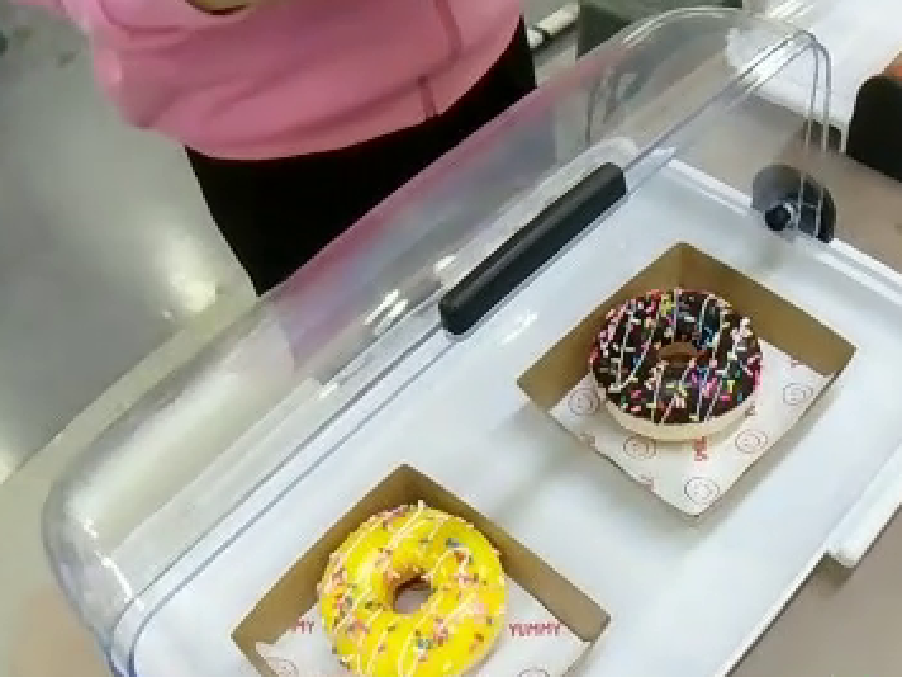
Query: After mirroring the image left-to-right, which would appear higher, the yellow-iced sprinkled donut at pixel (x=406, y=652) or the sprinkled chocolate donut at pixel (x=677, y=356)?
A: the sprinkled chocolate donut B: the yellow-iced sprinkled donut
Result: A
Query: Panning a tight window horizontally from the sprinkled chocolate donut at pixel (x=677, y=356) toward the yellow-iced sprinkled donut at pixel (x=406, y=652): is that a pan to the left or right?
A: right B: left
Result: B
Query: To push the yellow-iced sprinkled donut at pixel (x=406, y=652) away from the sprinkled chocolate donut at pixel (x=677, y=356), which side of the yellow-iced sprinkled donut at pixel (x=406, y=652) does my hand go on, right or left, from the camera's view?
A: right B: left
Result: A
